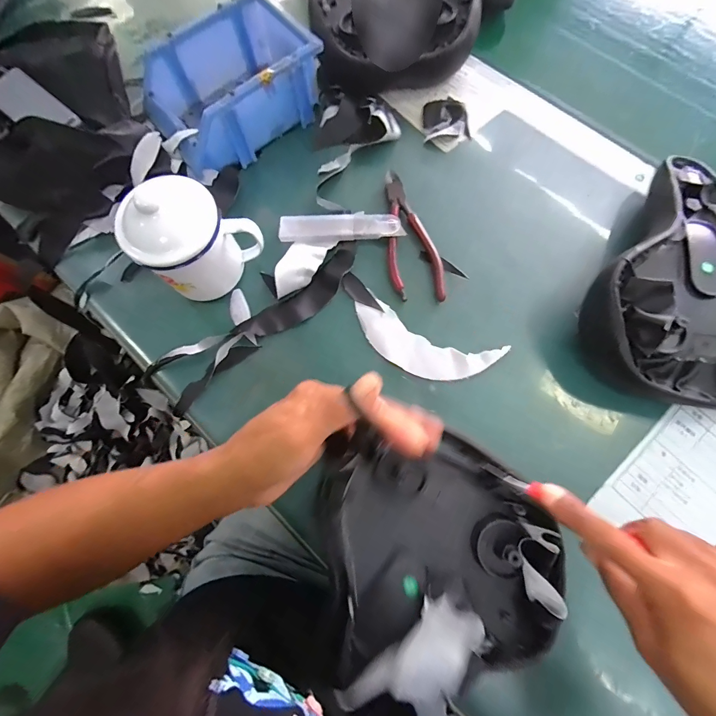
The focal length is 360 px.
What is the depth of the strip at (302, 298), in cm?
37.1
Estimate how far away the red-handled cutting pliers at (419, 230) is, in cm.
37.9
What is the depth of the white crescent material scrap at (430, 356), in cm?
35.4
